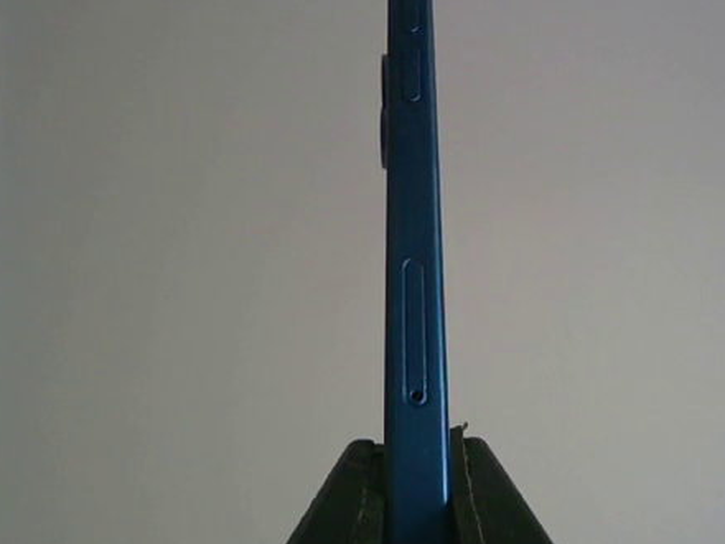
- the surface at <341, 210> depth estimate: 23.3 in
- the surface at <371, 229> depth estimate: 23.2 in
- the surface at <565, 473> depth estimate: 22.8 in
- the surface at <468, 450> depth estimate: 3.3 in
